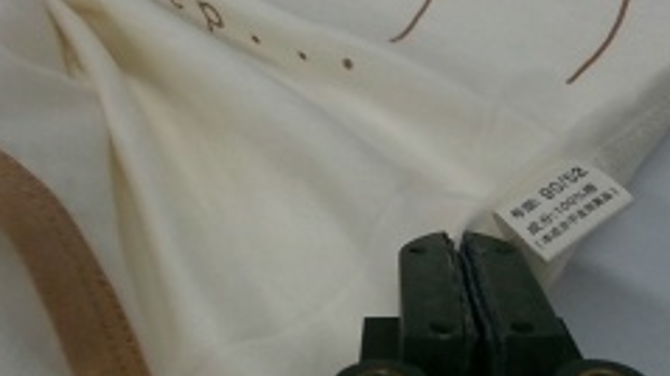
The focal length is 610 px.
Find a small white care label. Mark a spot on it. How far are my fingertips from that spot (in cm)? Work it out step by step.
Where the fingertips would meet: at (453, 282), depth ≈ 11.2 cm
Small white care label: at (570, 197), depth ≈ 9.8 cm
Ahead = object depth - fingertip depth = 9.8 - 11.2 = -1.4 cm
Right of the fingertips ≈ 1.8 cm
Down from the fingertips ≈ -1.4 cm
Distance = sqrt(ahead^2 + right^2 + down^2) = sqrt((-1.4)^2 + 1.8^2 + (-1.4)^2) = 2.7 cm
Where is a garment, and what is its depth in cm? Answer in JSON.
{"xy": [250, 94], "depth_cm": 13.3}
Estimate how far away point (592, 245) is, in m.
0.104
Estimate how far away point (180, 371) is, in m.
0.106
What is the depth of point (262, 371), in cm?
10.0
